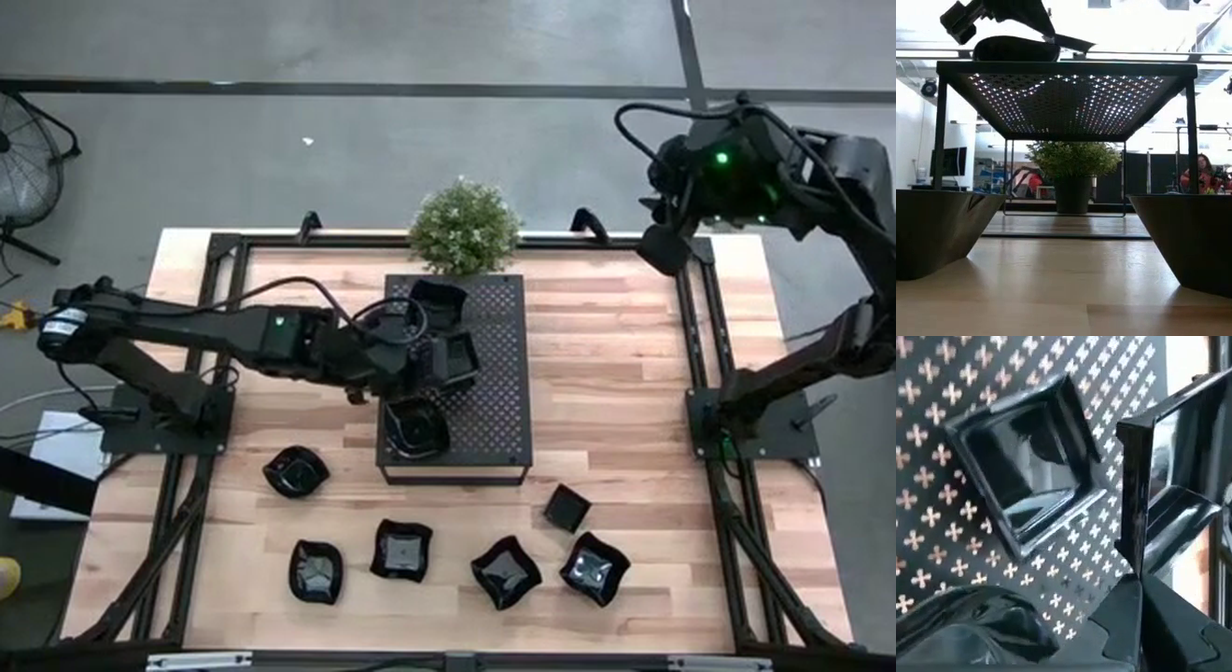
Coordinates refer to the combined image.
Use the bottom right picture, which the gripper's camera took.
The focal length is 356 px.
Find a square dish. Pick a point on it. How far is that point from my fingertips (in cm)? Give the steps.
Where the fingertips would meet: pixel (1143, 594), depth ≈ 11.0 cm
Square dish: pixel (1026, 456), depth ≈ 16.1 cm
Ahead = object depth − fingertip depth = 16.1 − 11.0 = 5.1 cm
Right of the fingertips ≈ -4.8 cm
Down from the fingertips ≈ -5.3 cm
Distance = √(ahead² + right² + down²) = √(5.1² + (-4.8)² + (-5.3)²) = 8.8 cm
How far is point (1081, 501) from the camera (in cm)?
18.0
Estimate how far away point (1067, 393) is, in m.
0.164
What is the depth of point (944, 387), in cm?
14.0
